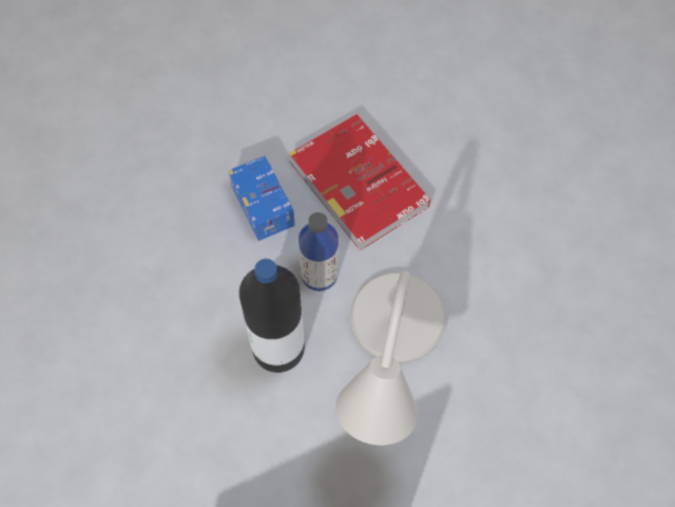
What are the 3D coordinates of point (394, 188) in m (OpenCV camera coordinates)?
(0.104, -0.117, 1.527)

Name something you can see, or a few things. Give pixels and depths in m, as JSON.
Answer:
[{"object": "bottle", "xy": [273, 316], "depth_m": 1.190}, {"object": "book", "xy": [359, 181], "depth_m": 1.533}, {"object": "box", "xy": [262, 198], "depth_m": 1.480}]

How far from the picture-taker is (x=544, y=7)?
175.6cm

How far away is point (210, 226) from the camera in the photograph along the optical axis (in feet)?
5.00

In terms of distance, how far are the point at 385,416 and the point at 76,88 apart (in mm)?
966

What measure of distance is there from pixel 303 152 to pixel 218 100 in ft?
0.72

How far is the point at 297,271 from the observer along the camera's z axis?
4.869 ft

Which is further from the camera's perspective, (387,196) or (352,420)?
(387,196)

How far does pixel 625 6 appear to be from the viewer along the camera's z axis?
175.9 cm

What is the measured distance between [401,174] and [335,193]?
0.13 meters

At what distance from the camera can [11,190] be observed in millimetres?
1554

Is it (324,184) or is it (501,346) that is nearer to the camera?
(501,346)

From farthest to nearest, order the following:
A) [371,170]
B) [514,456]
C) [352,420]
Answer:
[371,170], [514,456], [352,420]

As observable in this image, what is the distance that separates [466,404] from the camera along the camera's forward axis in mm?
1380

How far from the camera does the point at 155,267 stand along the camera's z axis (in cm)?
148.6

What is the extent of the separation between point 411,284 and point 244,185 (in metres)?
0.34

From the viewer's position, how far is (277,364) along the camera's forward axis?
1.37 m

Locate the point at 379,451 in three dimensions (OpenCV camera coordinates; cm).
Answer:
(6.6, 31.5, 134.5)
